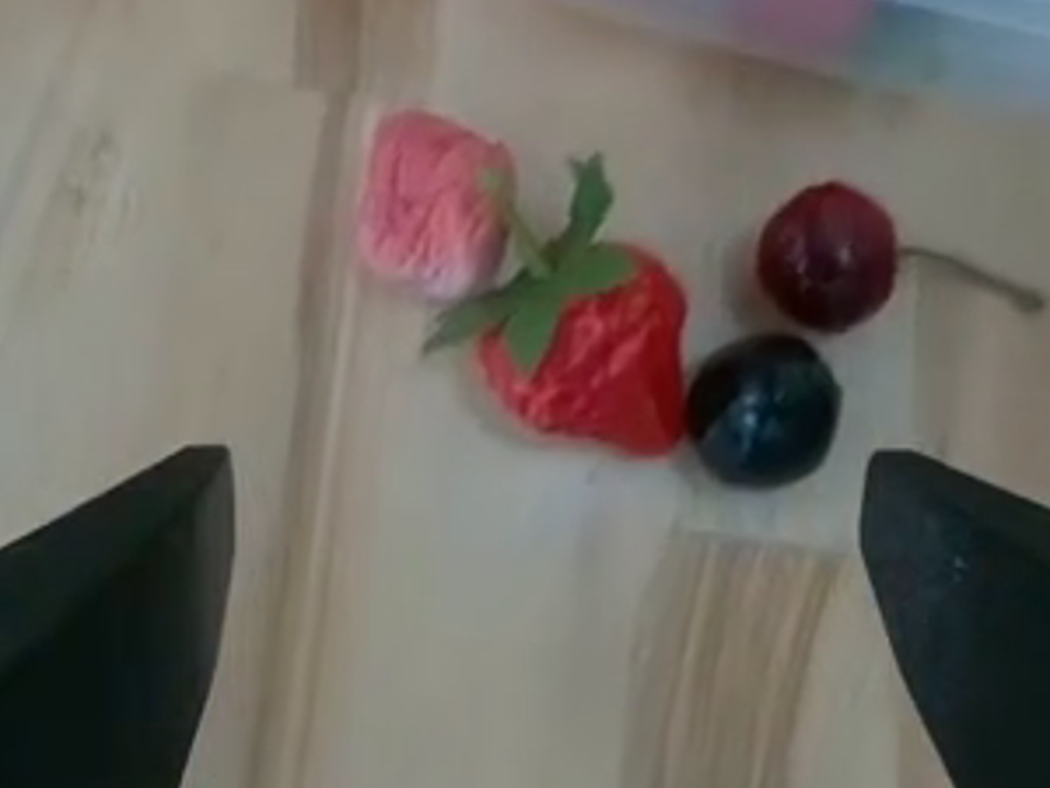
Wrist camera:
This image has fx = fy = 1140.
**If the strawberry seen at column 575, row 327 tows the cherry seen at column 764, row 397 behind it, which way is the pair heading in the image, left or right?
A. right B. left**
B

**If the photo were rotated 90 degrees counterclockwise, would the strawberry seen at column 575, row 327 appear below or above the cherry seen at column 764, row 397?
A. below B. above**
A

